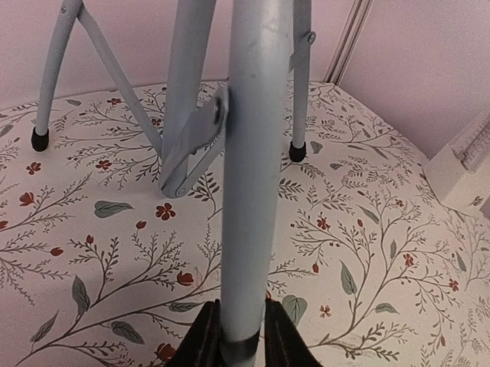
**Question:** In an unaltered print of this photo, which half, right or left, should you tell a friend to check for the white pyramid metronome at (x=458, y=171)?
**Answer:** right

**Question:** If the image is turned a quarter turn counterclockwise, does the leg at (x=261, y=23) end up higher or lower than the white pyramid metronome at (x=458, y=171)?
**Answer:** lower

